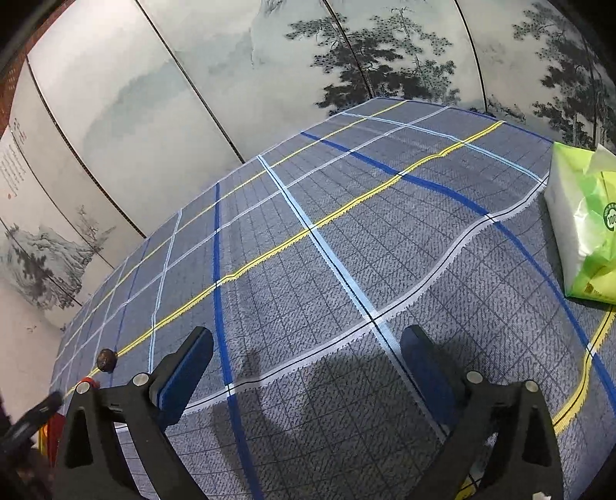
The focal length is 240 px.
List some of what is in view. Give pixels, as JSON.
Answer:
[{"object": "brown fruit", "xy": [107, 360]}, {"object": "tomato", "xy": [87, 382]}]

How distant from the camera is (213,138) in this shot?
685mm

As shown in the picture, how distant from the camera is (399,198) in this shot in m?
0.189

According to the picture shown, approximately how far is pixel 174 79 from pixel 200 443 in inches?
34.97

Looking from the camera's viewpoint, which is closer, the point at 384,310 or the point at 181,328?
the point at 384,310

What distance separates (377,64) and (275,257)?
753 mm

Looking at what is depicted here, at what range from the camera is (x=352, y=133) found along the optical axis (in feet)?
1.106

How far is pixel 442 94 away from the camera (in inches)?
23.03

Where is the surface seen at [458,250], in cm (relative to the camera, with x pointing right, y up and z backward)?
(9.9, 0.7, -13.1)

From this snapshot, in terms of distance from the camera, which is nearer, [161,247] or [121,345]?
[121,345]

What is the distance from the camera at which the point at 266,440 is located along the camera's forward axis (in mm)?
105

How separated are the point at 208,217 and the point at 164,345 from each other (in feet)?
0.723

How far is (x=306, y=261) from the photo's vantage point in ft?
0.618

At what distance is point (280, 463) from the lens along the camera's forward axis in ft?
0.304

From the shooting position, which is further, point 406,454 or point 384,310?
point 384,310

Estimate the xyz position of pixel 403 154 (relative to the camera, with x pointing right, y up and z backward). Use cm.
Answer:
(11.1, 12.3, -23.4)

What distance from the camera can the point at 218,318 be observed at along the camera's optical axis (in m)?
0.189

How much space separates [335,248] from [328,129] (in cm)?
32.9
